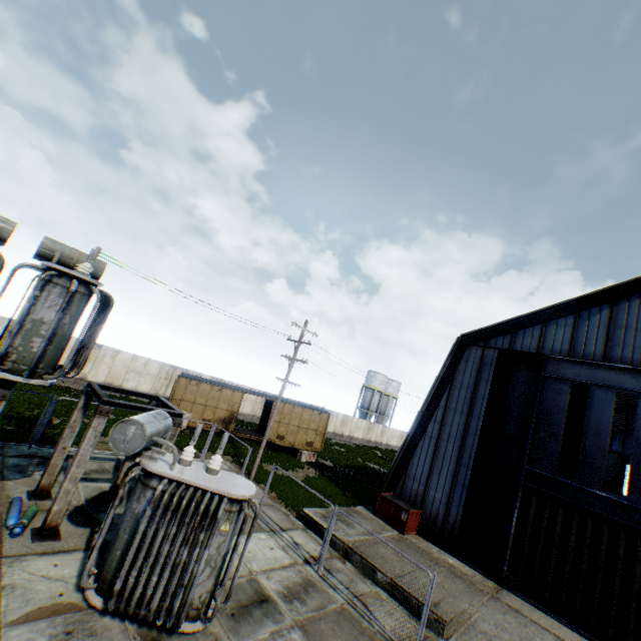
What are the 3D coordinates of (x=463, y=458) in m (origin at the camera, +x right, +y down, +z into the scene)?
(7.51, 7.24, 16.86)

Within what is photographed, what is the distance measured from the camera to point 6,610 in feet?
20.2

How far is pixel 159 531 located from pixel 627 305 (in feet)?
65.6

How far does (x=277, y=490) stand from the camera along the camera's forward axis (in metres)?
17.6

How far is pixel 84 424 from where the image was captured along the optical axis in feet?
57.2

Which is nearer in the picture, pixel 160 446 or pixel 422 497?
pixel 160 446

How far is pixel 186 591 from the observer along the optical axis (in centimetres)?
712

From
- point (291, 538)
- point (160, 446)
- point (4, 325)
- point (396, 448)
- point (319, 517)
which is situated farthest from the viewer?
point (396, 448)

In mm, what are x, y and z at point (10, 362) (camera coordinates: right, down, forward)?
(-7303, 979, 7551)

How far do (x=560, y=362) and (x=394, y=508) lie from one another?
11.0 m

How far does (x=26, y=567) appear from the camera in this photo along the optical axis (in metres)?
7.25

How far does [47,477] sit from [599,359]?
22040 millimetres

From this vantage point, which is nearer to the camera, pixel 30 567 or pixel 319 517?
pixel 30 567

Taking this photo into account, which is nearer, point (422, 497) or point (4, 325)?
point (422, 497)

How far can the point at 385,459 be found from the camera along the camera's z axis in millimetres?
41625

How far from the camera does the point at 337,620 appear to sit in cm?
899

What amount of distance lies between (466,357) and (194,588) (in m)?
16.7

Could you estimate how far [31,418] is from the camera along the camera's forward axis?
1566 centimetres

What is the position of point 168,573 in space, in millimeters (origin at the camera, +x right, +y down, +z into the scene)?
(-3168, 5280, 6691)

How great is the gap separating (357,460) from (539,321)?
2372 centimetres

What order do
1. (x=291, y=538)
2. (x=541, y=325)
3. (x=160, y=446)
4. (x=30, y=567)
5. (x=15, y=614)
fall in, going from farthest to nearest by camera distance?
1. (x=541, y=325)
2. (x=291, y=538)
3. (x=160, y=446)
4. (x=30, y=567)
5. (x=15, y=614)

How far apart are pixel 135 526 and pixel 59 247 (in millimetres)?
8376

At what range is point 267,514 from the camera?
14164mm
